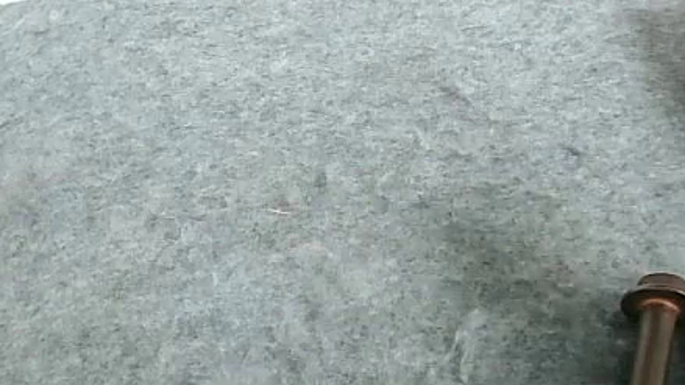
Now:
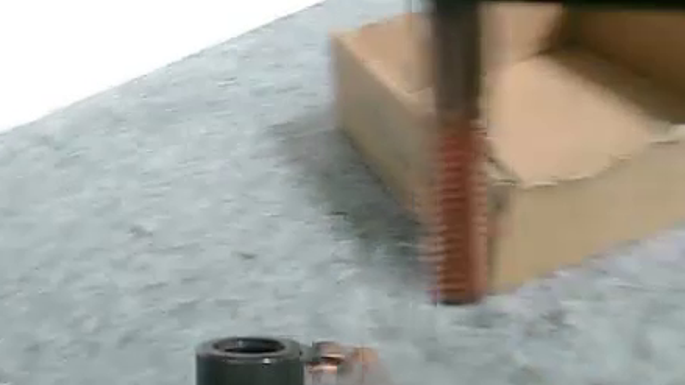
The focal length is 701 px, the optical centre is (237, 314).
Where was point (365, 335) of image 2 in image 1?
out of view
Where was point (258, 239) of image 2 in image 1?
[590, 136]
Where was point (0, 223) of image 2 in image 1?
[296, 47]
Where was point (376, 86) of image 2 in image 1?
out of view
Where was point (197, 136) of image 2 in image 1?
[534, 0]
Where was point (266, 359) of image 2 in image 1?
moved
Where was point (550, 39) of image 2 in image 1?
out of view
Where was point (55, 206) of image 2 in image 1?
[358, 42]
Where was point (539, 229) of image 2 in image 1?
out of view
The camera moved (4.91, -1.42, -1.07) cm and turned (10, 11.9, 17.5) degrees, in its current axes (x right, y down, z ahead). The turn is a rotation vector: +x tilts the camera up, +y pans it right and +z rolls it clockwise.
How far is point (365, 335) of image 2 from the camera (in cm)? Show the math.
Match in image 1: out of view, so can't triangulate
Estimated depth ≈ 26.2 cm
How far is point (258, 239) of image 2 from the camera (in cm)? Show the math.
Match in image 1: (590, 136)
Lens distortion: small
Corrected for the turn = (590, 136) rotated by (-10, -11.9, -17.5) degrees = (372, 202)
Disparity in x = 372 - 258 = 114 px
Pixels from centre = 372 - 237 = 135 px
Depth = (focal length × move right - pixels from centre × move ahead) / disparity = (701 × 4.91 - 135 × (-1.07)) / 114 = (3441.91 - (-144.45)) / 114 = 3586.36 / 114 = 31.5 cm
